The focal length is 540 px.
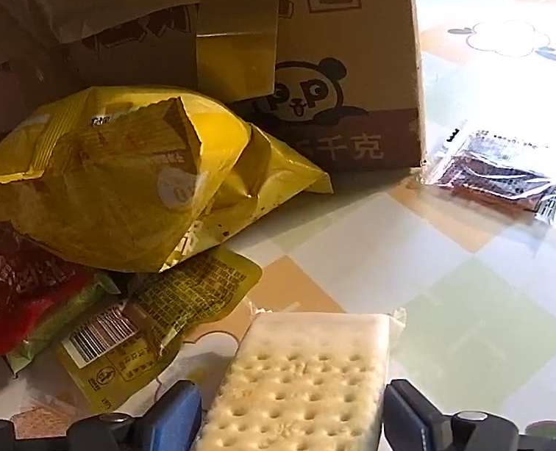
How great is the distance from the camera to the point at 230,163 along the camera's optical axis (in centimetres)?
19.5

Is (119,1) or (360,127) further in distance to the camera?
(360,127)

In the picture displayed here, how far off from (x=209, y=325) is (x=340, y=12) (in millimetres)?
133

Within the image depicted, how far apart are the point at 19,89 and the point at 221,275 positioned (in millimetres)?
139

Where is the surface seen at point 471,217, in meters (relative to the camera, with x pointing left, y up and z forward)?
(-0.083, 0.004, 0.227)

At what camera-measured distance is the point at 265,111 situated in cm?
24.0

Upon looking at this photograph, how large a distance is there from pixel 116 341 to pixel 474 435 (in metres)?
0.166

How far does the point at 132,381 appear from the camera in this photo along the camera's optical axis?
0.650 ft

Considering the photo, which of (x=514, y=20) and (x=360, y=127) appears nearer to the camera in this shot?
(x=360, y=127)

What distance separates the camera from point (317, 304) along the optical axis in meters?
0.212

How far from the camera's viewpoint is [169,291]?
8.96 inches

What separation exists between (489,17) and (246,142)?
0.806 ft

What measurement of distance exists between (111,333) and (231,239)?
6.8 cm

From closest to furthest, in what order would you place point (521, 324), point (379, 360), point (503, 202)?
point (379, 360) < point (521, 324) < point (503, 202)

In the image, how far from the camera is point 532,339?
0.178 meters

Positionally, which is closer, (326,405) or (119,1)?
(326,405)

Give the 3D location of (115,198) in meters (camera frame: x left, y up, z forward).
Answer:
(0.054, 0.009, 0.177)

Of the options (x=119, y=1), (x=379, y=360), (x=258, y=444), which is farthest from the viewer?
(x=119, y=1)

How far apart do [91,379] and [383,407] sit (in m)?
0.129

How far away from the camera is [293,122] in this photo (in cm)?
24.3

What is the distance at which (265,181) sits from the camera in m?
0.226

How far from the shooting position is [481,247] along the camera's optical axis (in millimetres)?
213

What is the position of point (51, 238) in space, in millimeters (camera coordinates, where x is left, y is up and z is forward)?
(87, -4, 199)
